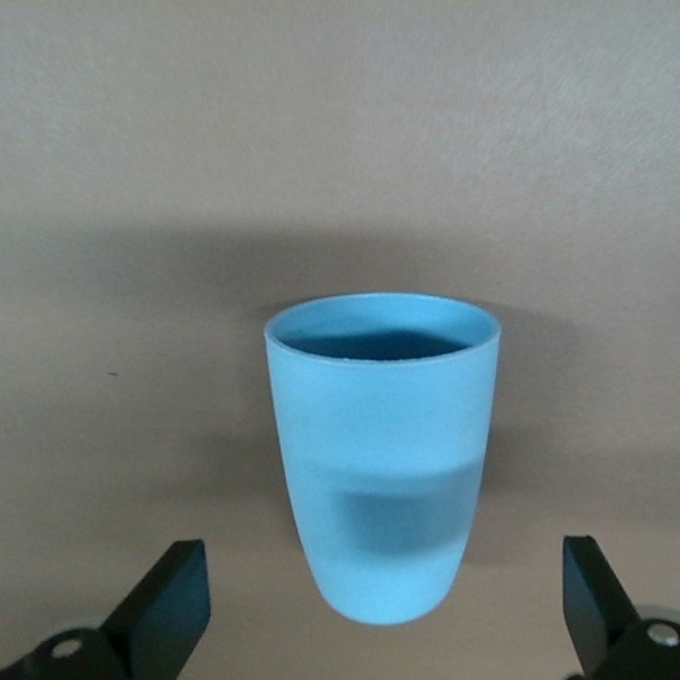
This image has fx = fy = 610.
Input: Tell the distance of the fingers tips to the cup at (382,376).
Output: About 5.2 cm
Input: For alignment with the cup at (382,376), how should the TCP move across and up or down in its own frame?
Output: Left: 0.2 cm; up: 4.3 cm
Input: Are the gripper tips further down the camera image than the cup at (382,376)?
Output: Yes
